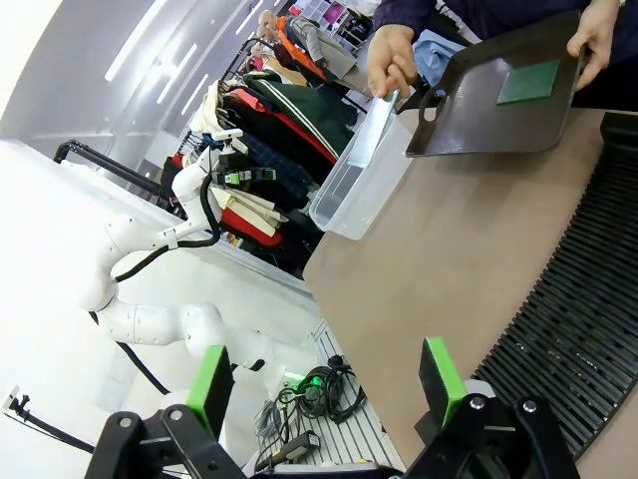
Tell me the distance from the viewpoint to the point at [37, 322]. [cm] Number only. 178.8
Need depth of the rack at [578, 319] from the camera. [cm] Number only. 30.9
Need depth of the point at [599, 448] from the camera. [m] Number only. 0.220
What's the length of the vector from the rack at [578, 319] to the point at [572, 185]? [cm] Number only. 20.4
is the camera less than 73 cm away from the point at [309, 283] nope
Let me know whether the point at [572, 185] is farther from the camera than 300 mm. yep
